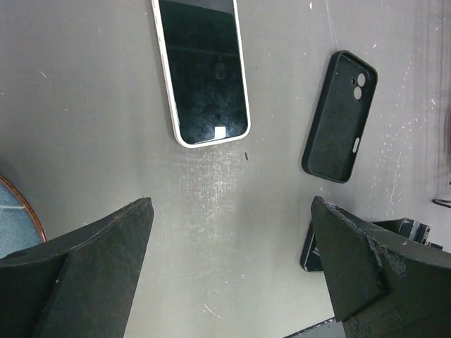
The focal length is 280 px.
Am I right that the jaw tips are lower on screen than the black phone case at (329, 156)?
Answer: Yes.
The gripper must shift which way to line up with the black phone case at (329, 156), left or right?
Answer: The answer is right.
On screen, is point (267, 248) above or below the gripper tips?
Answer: Point (267, 248) appears below the gripper tips in the picture.
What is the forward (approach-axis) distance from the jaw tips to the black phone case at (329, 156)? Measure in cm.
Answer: 15.1 centimetres more.
